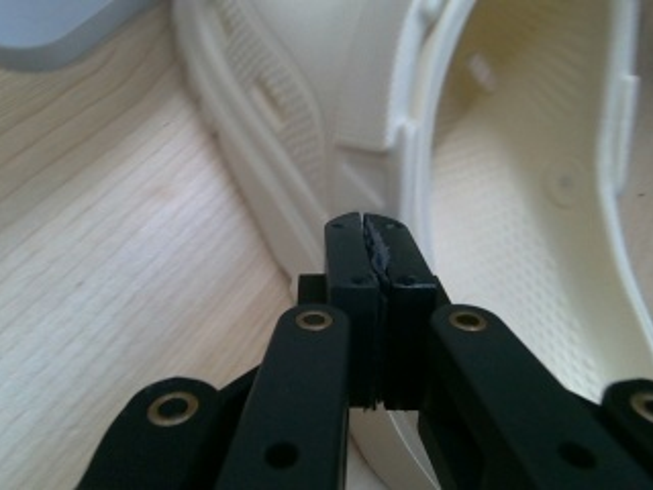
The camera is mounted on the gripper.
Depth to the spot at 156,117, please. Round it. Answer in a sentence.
The spot at 156,117 sits about 16 cm away.
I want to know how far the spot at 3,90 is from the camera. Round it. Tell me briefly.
Roughly 15 cm from the viewpoint.
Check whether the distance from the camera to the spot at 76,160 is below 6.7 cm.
no
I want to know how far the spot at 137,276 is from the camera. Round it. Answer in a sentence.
I'd estimate 14 cm.
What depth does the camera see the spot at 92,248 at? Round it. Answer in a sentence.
The camera is 14 cm from the spot at 92,248.
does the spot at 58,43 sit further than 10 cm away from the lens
yes
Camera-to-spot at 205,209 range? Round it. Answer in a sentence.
Its depth is about 16 cm.
